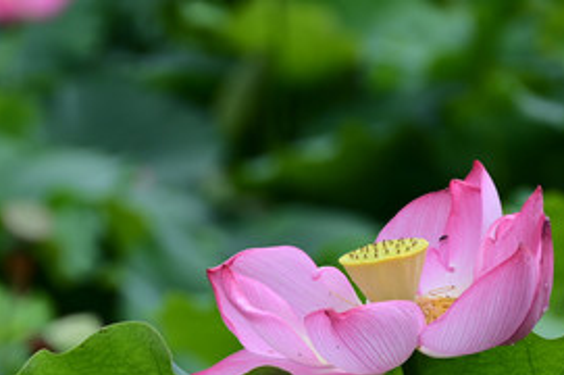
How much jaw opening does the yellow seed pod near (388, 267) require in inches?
1.3 inches
